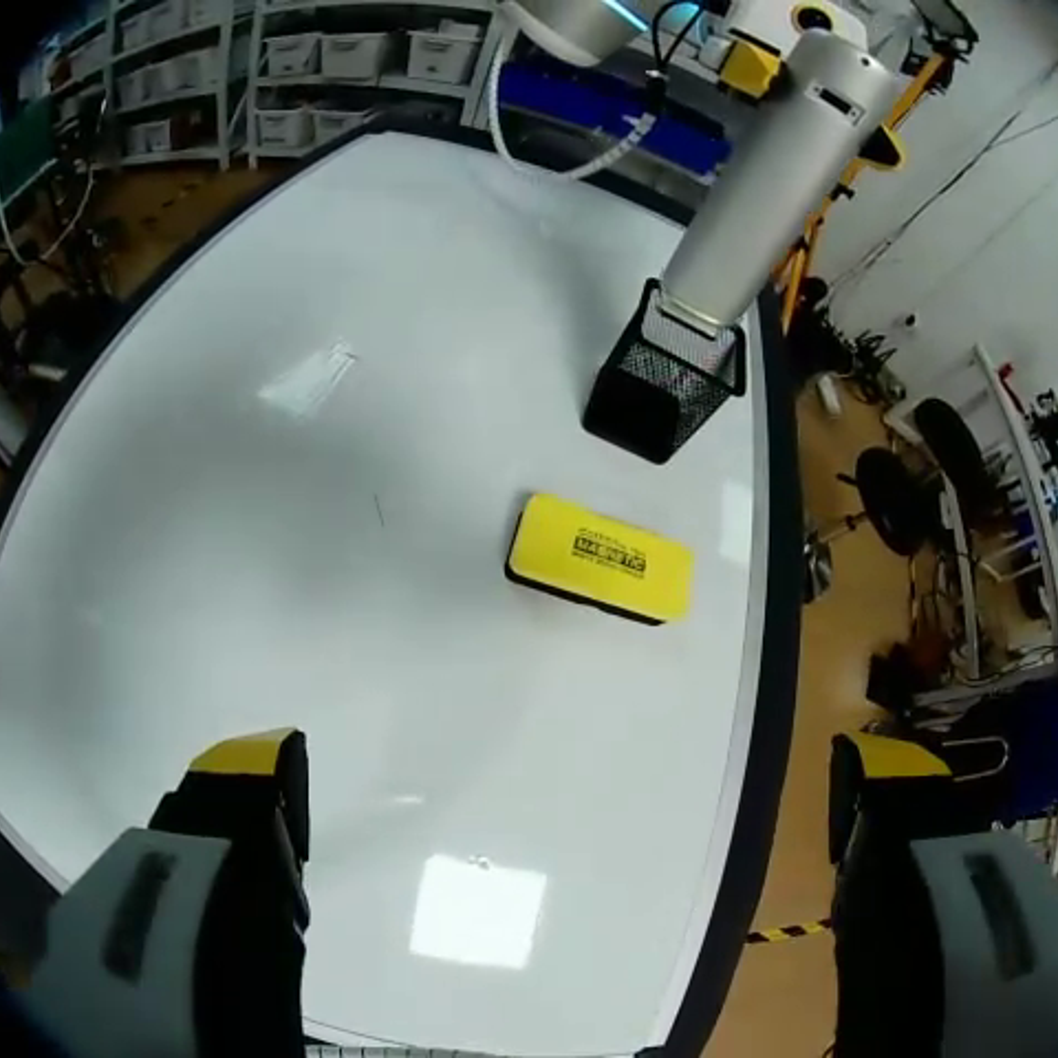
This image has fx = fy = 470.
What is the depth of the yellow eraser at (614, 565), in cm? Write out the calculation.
Physical size ≈ 11.0 cm
Opposite edges: (517, 533), (688, 590)
Size in pixels = √((688 - 517)² + (590 - 533)²) = 180 px
Depth = focal length × physical size / size in pixels = 470 × 11.0 / 180 = 28.7 cm
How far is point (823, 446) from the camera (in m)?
1.78
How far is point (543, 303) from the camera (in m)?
0.37
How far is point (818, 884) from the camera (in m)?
1.04
